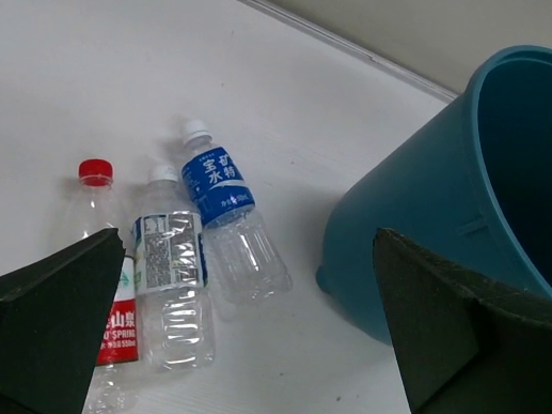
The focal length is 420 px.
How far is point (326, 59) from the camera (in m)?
0.637
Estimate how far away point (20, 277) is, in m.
0.098
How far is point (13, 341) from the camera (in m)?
0.085
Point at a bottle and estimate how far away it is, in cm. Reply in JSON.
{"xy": [253, 273], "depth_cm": 43.2}
